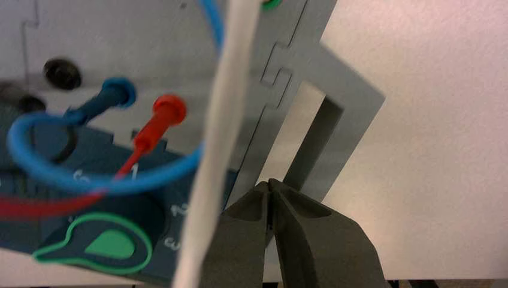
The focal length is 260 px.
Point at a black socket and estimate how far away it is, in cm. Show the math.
Pixel: (62, 73)
Endpoints: (44, 74), (81, 74)
Size in pixels = 81 - 44 = 37 px
Physical size: about 1.7 cm
Distance from the camera = focal length * physical size / size in pixels = 260 * 1.7 / 37 = 11.9 cm
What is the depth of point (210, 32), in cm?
10.9
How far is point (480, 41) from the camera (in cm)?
18.4
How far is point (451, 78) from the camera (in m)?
0.196
